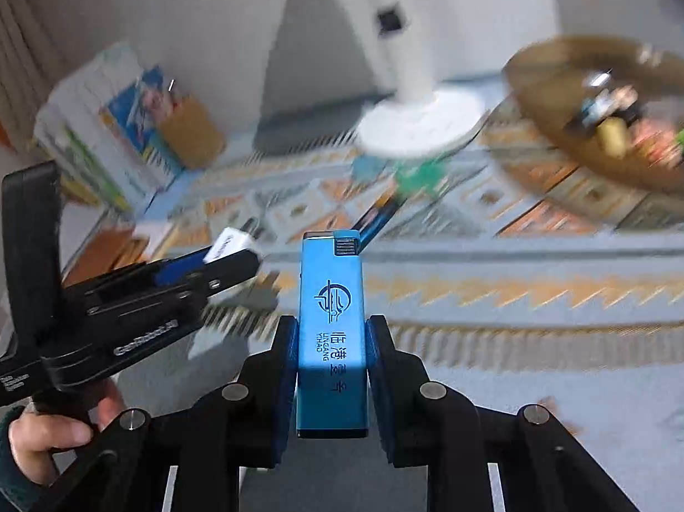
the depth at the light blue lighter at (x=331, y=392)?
10.4 centimeters.
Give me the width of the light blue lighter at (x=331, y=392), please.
2.3 centimeters.
